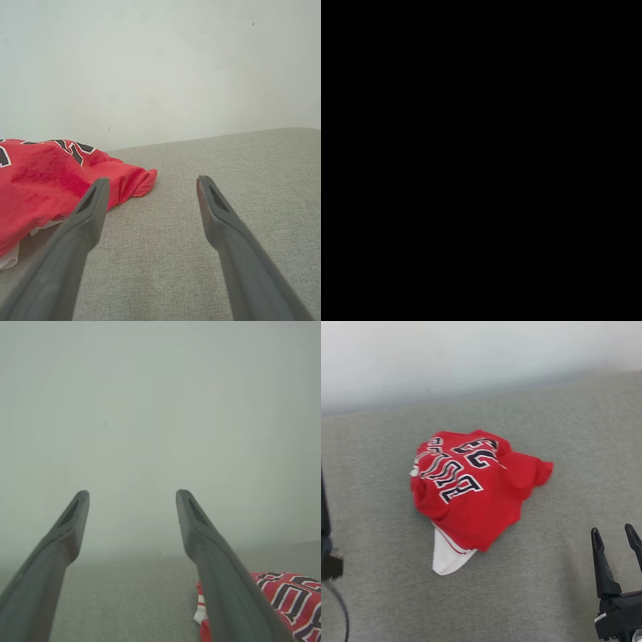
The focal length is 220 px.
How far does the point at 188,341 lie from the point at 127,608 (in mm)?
529

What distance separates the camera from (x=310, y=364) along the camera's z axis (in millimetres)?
592

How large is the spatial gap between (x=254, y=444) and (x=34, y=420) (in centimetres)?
53.5

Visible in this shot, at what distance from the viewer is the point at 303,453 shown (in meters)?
0.653

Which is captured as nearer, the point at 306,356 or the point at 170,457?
the point at 170,457

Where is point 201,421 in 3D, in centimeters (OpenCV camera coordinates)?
(9.6, -14.3, 53.6)

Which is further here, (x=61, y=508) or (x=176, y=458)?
(x=176, y=458)

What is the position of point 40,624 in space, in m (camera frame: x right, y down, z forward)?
(-0.034, 0.041, 0.055)

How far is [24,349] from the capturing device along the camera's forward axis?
1.269 feet

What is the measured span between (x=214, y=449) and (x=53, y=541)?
20.84 inches

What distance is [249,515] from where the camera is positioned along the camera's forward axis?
647 mm

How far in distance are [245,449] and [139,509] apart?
314 mm

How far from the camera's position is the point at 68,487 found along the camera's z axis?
18.45 inches

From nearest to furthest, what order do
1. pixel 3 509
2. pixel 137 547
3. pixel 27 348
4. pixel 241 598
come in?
pixel 241 598, pixel 27 348, pixel 3 509, pixel 137 547

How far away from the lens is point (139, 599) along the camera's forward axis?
304 millimetres

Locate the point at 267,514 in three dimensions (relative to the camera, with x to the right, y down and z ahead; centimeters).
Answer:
(31.0, 9.7, 66.7)

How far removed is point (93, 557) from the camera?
52.6 cm

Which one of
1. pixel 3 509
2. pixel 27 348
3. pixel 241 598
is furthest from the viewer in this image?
pixel 3 509

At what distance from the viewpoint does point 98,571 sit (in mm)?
359

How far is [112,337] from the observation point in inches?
17.13

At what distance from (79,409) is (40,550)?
43.3 centimetres

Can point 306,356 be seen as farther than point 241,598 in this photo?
Yes

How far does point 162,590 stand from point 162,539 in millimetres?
248
